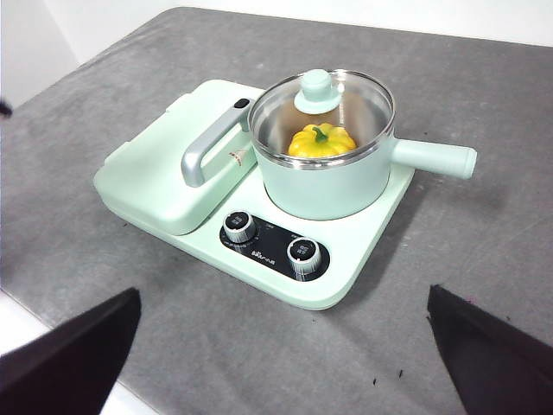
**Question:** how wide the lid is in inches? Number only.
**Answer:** 4.1

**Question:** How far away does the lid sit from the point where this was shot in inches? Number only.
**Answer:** 15.7

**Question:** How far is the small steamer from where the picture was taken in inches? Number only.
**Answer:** 15.6

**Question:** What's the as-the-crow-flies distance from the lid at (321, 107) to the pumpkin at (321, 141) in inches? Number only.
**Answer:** 2.0

